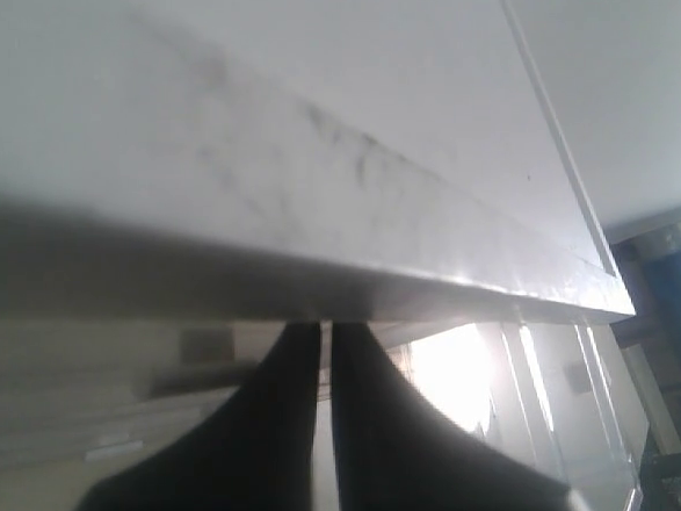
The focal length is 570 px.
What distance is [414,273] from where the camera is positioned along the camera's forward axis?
81mm

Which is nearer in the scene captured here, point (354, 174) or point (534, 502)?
point (534, 502)

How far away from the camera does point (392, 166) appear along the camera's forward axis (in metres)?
0.09

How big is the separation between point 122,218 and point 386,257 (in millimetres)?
39

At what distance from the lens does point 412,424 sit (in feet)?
0.25

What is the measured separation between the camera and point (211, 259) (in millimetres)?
55

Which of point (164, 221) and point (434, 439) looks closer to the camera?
point (164, 221)

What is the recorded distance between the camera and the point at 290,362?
9.3cm

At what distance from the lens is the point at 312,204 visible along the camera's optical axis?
6.6 centimetres

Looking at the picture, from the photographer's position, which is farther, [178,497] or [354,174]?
[354,174]

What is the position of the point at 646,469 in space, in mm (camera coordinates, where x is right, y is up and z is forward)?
(863, -602, 1659)

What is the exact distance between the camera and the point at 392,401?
0.08 m

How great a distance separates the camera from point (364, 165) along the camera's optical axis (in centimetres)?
7.9

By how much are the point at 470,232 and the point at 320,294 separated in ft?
0.13

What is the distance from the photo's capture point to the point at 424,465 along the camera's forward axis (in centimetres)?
6.4

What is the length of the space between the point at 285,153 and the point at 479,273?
49 millimetres

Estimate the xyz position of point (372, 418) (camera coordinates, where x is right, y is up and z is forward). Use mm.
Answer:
(4, -22, 77)

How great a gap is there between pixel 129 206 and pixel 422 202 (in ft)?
0.18

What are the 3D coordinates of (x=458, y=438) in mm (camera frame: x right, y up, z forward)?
(15, -23, 72)

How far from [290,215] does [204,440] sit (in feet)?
0.10
